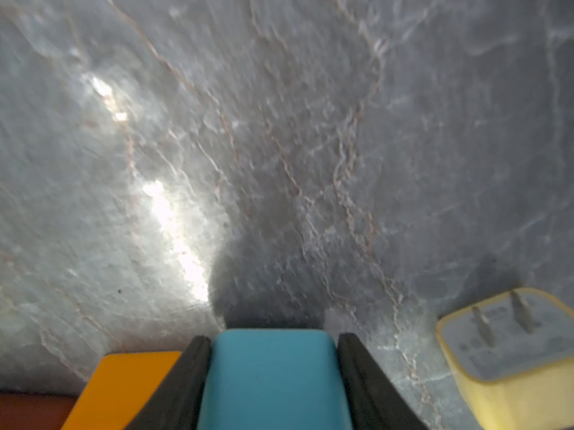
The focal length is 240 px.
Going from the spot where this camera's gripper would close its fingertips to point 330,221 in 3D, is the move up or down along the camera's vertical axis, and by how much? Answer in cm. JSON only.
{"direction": "up", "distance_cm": 4.7}

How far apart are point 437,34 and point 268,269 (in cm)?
8.3

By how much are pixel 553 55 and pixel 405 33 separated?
4.0 cm

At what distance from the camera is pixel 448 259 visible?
9.8 cm

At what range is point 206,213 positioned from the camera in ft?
0.266

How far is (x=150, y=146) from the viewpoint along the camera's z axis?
0.070 m

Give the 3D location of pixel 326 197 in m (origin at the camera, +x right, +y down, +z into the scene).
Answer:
(0.013, -0.005, 0.082)

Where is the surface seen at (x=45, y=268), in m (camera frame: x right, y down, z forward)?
(-0.094, 0.020, 0.086)

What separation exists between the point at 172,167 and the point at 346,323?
0.306 feet

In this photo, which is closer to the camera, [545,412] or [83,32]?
[83,32]

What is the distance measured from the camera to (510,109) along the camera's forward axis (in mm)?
75

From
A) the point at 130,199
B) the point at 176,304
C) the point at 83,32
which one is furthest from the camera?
the point at 176,304

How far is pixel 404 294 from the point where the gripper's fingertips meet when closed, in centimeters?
6.0

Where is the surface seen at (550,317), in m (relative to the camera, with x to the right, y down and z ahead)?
(0.091, 0.033, 0.092)

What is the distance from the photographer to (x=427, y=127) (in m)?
0.075

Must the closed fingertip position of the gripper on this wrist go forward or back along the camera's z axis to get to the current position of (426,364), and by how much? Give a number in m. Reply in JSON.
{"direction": "forward", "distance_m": 0.032}

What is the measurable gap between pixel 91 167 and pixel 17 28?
35 mm

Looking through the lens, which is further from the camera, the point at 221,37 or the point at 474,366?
the point at 474,366

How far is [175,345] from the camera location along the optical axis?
0.110 m

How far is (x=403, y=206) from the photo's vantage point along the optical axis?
8.6 cm

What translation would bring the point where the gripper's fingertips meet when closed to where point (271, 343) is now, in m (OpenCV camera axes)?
(0.002, -0.006, -0.007)

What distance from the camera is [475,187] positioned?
0.085 metres

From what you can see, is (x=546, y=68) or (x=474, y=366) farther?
(x=474, y=366)

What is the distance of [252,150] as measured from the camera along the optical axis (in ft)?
0.240

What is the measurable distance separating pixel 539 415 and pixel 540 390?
0.015 meters

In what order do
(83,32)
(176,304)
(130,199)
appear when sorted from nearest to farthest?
1. (83,32)
2. (130,199)
3. (176,304)

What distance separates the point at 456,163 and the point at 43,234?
143mm
